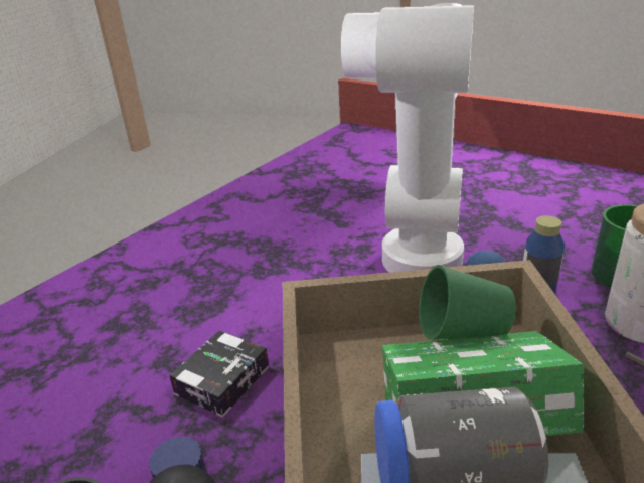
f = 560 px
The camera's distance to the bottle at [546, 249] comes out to 69.8cm.
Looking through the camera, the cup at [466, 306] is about 55.1cm away.
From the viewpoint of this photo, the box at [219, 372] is 60.4cm away.
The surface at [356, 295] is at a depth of 66.7cm.
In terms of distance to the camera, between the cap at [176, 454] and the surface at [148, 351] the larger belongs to the surface at [148, 351].
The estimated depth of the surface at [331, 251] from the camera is 86.3cm.
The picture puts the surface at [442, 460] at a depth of 40.4cm.
